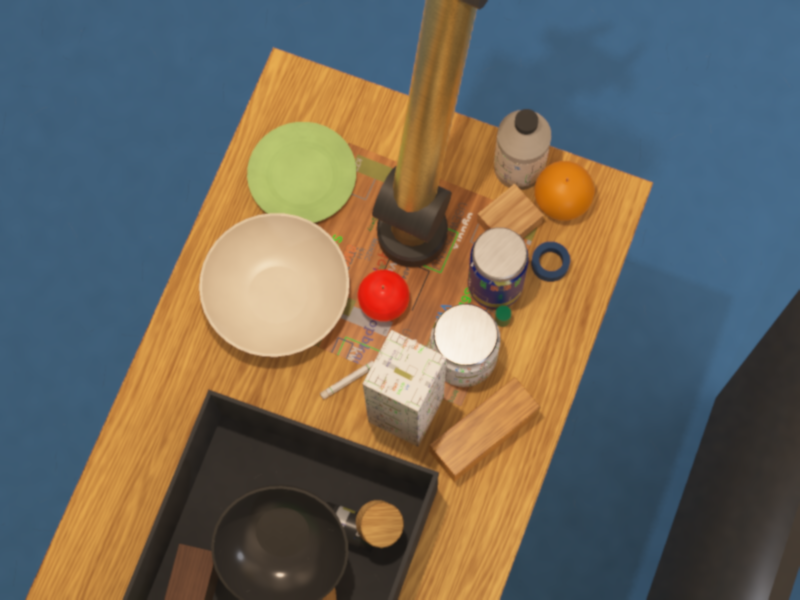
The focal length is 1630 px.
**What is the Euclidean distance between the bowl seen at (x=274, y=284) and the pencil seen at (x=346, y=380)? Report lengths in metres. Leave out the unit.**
0.16

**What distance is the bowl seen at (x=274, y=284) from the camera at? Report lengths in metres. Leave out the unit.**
2.15

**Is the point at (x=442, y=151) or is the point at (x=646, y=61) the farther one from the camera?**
point at (x=646, y=61)

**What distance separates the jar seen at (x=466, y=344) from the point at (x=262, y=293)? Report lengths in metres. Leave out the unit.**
0.30

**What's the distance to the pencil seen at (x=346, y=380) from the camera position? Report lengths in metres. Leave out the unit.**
2.11

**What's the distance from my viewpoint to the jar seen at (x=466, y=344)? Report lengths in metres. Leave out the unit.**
2.02

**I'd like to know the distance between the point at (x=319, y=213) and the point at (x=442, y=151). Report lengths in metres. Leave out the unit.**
0.30

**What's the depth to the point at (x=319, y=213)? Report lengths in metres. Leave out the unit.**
2.17

